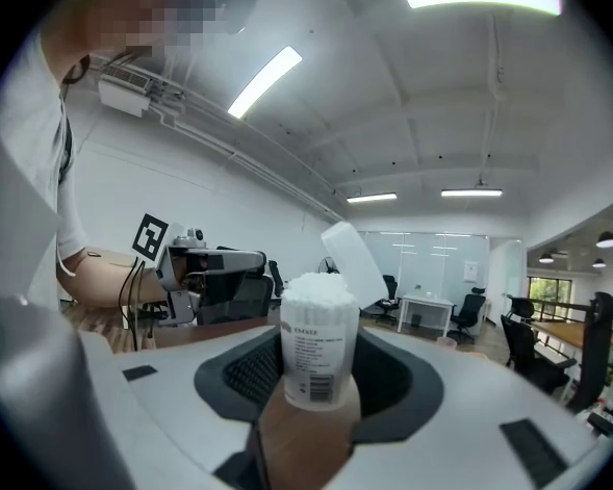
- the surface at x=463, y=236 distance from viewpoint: 2.67 metres
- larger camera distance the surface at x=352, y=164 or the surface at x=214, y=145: The surface at x=352, y=164
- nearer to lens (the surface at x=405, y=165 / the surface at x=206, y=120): The surface at x=206, y=120
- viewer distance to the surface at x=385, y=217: 4.13 metres
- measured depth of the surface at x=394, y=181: 3.56 metres
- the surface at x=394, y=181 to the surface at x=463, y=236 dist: 2.20 metres
